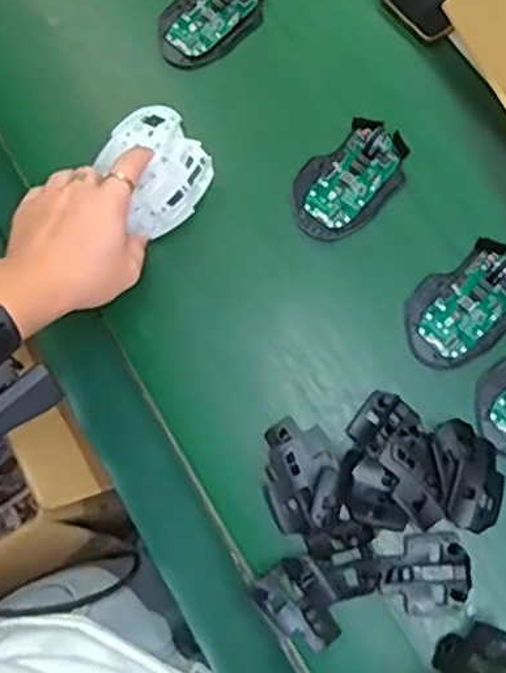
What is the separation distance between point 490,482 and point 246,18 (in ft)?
1.488

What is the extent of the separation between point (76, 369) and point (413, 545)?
0.964ft

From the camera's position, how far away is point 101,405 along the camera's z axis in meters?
0.618

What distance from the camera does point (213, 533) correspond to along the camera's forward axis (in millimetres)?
594

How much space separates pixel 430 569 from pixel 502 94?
348 mm

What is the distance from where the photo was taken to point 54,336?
0.612 meters

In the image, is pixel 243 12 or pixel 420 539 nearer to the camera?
pixel 420 539

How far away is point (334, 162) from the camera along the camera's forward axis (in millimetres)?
622

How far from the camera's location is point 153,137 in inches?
24.33

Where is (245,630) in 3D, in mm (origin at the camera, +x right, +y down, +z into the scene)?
(-4, 210, 578)

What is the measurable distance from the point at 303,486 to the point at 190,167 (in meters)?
0.261

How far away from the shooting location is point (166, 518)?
60.5cm

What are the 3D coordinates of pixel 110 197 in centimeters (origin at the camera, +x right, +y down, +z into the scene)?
(-10.3, -10.1, 53.7)

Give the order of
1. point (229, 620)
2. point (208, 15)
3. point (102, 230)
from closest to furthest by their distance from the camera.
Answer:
point (102, 230) → point (229, 620) → point (208, 15)

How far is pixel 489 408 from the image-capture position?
1.902ft

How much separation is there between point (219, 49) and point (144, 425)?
0.341 metres

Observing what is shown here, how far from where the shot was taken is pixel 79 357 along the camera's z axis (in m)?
0.616

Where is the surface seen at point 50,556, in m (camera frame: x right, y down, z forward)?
(-0.153, 0.164, 0.609)

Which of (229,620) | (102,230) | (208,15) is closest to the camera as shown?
(102,230)

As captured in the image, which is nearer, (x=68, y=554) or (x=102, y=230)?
(x=102, y=230)

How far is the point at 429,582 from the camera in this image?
22.22 inches

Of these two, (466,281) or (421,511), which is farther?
(466,281)

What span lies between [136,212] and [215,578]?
0.929 ft
